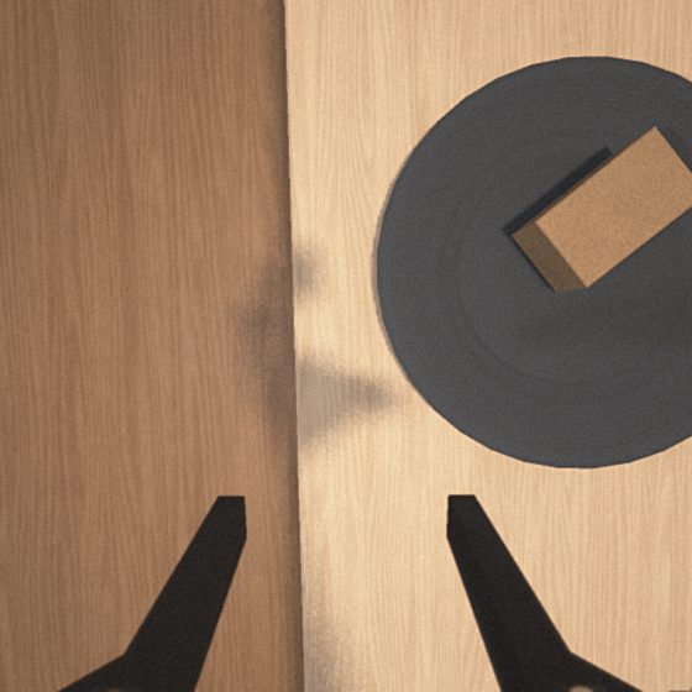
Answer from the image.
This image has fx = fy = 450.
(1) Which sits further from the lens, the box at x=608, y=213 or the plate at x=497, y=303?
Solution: The plate
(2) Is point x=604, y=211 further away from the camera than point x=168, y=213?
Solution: No
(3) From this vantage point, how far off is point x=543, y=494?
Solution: ~0.268 m
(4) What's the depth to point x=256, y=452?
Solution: ~1.214 m
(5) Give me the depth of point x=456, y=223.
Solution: ~0.255 m
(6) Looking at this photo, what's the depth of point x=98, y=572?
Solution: ~1.249 m
